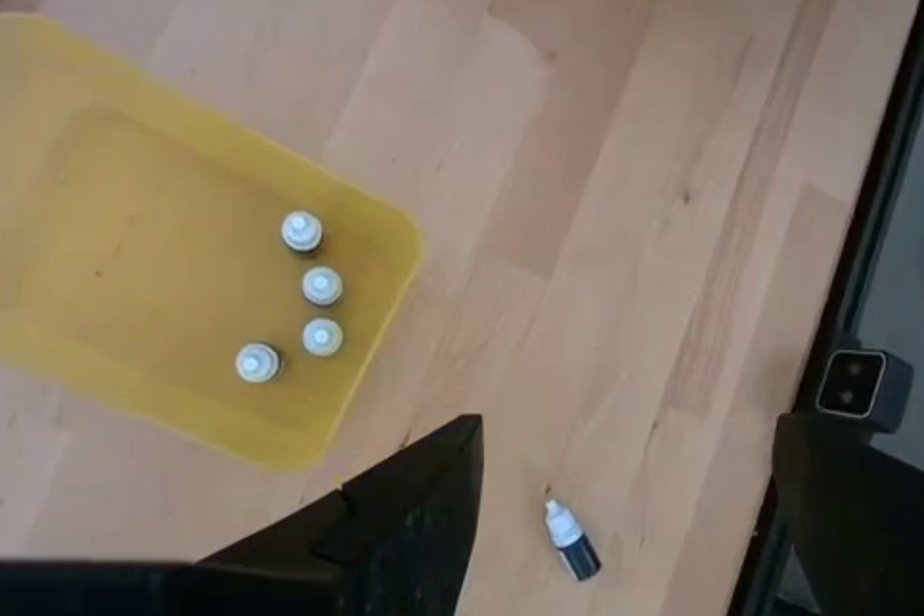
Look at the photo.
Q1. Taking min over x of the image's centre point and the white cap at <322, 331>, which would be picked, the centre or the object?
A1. the object

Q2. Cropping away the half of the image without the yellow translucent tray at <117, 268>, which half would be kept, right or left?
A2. left

